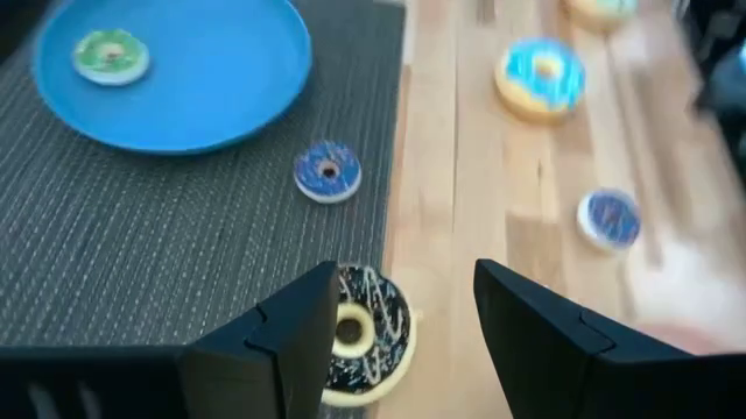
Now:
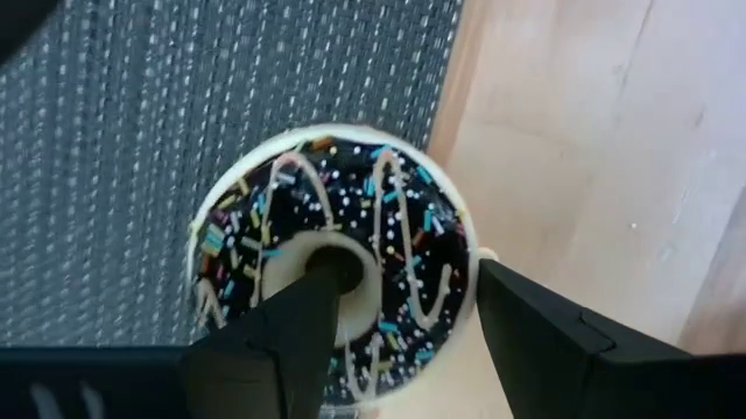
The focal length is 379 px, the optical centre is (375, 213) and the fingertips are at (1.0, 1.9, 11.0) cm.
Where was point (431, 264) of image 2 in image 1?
[392, 308]
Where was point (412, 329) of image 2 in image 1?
[390, 341]
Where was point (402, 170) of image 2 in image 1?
[375, 275]
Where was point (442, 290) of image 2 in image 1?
[399, 320]
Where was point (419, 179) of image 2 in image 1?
[380, 277]
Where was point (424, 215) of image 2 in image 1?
[386, 289]
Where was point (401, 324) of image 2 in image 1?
[385, 339]
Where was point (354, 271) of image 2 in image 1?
[357, 331]
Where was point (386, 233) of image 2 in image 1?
[372, 298]
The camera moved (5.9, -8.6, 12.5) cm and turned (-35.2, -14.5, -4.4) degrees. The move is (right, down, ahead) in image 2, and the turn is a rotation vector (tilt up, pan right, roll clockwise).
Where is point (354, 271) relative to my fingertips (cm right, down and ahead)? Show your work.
Same point in image 1: (357, 331)
Lens distortion: small
With the camera's turn undone = (357, 331) rotated by (35.2, 14.5, 4.4) degrees = (457, 92)
Shift in y = 92 - 271 = -179 px
Pixels from centre = 92 - 213 = -121 px
Depth = (focal length * move down - pixels from centre * move ahead) / shift = (379 * (-8.6) - (-121) * 12.5) / (-179) = (-3259.4 - (-1512.5)) / (-179) = -1746.9 / (-179) = 9.8 cm
Right of the camera = (x - centre x) * depth / focal length = (354 - 375) * 9.8 / 379 = -0.5 cm
Down from the camera = (y - centre y) * depth / focal length = (271 - 213) * 9.8 / 379 = 1.5 cm
Offset = (right, down, depth) - fingertips = (-0.5, 1.5, 9.8) - (1.0, 1.9, 11.0) = (-1.5, -0.4, -1.2) cm
Between the fingers? yes
